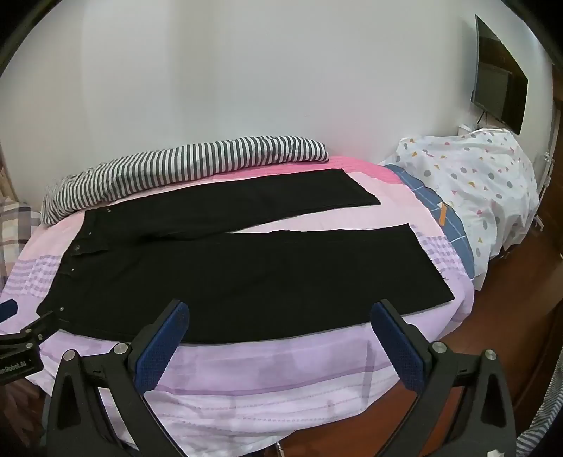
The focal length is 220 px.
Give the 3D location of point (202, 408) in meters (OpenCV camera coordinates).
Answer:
(-0.085, 0.187, 0.171)

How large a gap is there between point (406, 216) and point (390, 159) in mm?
477

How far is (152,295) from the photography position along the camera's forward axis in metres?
0.277

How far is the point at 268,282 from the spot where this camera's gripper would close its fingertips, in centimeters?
17.8

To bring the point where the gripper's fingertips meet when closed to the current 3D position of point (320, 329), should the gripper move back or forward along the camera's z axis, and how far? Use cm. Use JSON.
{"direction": "forward", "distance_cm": 12.0}

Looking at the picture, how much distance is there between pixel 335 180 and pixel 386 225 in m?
0.198

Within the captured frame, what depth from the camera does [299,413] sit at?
183mm

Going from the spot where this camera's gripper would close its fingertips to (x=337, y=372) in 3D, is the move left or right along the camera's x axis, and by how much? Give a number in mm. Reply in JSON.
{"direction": "right", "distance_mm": 68}

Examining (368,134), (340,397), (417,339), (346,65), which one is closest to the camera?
(417,339)

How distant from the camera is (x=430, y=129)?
0.744m

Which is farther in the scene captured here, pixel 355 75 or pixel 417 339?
pixel 355 75

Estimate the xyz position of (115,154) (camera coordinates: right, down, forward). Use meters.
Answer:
(-0.576, -0.293, 0.552)

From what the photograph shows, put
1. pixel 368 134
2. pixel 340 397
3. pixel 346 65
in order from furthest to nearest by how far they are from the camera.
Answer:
pixel 368 134 > pixel 346 65 > pixel 340 397

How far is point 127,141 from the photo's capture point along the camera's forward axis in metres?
0.543

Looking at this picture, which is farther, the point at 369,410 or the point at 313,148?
the point at 313,148

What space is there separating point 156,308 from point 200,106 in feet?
1.939

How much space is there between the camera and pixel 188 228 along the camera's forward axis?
38.5 cm

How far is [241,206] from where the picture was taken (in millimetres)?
451

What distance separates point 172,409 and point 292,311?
200mm

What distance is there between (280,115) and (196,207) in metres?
0.425

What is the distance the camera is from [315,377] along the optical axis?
21.3 centimetres

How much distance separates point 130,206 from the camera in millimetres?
455

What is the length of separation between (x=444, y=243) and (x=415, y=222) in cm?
10.3

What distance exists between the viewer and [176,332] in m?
0.089

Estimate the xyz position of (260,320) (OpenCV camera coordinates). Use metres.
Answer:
(-0.024, 0.104, 0.259)

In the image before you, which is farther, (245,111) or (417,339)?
(245,111)

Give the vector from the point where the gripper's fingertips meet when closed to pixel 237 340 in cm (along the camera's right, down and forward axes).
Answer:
(-5.2, 8.7, 10.9)
